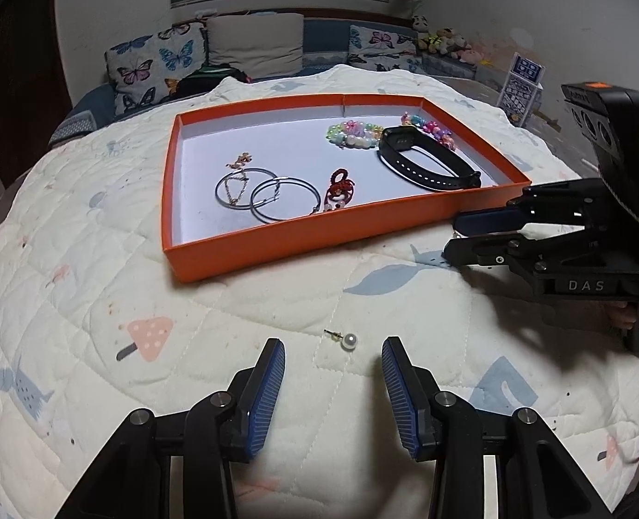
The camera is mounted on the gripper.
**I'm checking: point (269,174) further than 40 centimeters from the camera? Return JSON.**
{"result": false}

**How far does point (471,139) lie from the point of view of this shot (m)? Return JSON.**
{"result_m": 0.266}

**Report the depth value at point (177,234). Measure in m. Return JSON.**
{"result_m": 0.164}

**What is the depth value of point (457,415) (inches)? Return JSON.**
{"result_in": 2.6}

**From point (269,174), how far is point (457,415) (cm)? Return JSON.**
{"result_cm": 20.5}

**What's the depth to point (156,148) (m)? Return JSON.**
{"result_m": 0.251}

